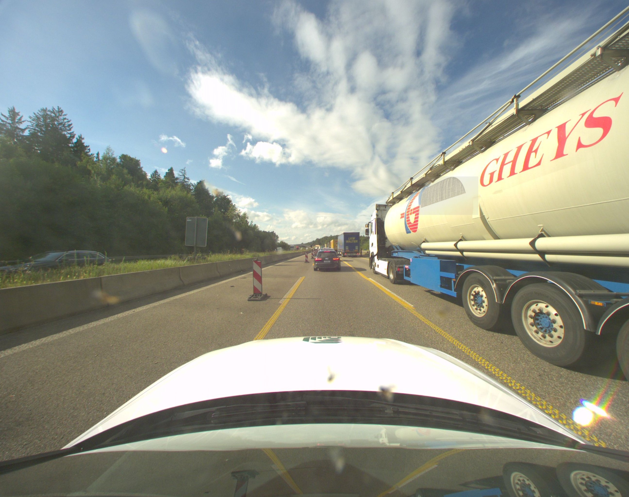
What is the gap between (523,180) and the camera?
3.31 meters

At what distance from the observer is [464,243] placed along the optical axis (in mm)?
4933

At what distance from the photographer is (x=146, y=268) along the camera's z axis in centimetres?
856

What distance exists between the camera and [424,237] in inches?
285

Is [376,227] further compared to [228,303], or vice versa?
[376,227]

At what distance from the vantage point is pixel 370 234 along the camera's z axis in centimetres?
1468

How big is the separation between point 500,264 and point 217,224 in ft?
223

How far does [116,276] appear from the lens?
279 inches

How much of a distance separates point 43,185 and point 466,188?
1376 inches

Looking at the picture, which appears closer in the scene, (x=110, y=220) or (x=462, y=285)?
(x=462, y=285)

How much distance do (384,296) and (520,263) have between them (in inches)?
143

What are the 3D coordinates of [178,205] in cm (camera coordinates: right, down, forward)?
(-2668, -777, 4467)

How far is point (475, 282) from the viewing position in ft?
14.8

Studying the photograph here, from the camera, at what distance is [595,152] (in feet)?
8.00

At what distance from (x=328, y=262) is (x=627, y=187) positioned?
13.4 meters

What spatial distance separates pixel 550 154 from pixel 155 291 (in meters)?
10.6

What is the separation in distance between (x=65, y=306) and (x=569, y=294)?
31.0ft

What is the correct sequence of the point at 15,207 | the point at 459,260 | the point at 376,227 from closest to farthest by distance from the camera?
the point at 459,260, the point at 376,227, the point at 15,207

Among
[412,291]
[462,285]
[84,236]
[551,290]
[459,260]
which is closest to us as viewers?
[551,290]

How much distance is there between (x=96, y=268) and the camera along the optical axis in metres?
6.67

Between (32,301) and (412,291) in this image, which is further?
(412,291)

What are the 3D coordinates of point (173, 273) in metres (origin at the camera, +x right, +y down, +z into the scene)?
(-6.00, 1.07, 9.71)

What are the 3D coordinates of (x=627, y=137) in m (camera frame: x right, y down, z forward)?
(2.86, -1.00, 2.18)
